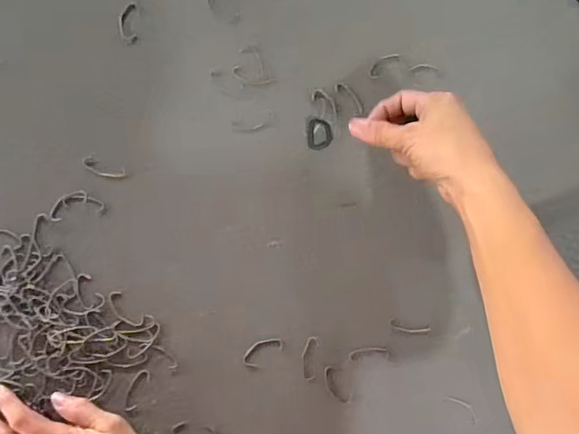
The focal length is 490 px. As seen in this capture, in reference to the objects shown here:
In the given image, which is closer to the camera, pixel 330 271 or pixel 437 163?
pixel 437 163

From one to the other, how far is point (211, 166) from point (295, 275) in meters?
0.129

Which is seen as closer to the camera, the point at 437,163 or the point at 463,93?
the point at 437,163

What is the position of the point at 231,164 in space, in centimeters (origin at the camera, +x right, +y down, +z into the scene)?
(-5.4, -4.9, 46.0)

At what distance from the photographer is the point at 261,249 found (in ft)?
1.486

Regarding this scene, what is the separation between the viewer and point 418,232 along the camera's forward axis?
44.8cm

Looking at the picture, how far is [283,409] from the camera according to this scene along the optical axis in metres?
0.448

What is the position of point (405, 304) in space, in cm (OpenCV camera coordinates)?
(11.1, 8.3, 45.6)

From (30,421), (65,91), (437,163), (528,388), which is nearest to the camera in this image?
(528,388)

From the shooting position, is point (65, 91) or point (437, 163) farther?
point (65, 91)

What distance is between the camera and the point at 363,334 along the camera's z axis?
1.496ft

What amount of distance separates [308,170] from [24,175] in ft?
0.851

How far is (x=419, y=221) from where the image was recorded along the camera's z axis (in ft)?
1.470

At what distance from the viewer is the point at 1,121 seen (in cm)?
45.8

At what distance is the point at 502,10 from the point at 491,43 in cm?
3.8

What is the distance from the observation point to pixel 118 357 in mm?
435

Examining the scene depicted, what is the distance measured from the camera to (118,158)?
0.460 meters

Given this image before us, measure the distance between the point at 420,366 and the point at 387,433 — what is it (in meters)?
0.069

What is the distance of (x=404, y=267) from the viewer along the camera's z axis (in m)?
0.455

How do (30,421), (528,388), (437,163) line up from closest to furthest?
(528,388)
(437,163)
(30,421)

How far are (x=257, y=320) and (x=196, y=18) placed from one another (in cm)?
30.8

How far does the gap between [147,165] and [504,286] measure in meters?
0.326

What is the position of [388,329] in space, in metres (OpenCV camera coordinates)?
(0.094, 0.107, 0.457)
